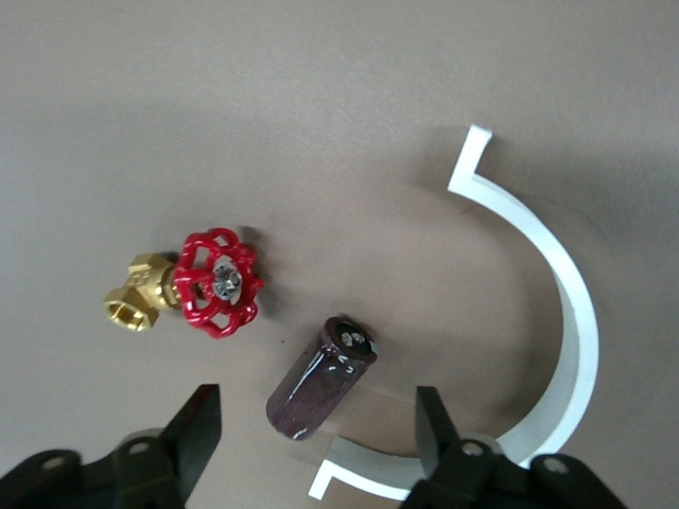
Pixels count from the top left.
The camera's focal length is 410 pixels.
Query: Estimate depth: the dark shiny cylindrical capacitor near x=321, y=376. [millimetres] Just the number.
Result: 190
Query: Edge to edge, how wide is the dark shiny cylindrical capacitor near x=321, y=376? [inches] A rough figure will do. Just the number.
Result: 1
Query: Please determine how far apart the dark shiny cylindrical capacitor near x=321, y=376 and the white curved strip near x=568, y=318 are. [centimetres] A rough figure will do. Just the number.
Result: 11
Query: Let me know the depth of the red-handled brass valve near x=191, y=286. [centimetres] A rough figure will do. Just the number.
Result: 17
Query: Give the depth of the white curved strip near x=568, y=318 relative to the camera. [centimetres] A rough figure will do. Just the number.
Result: 17
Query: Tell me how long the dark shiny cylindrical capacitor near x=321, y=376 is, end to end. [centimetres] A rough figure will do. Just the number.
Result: 7
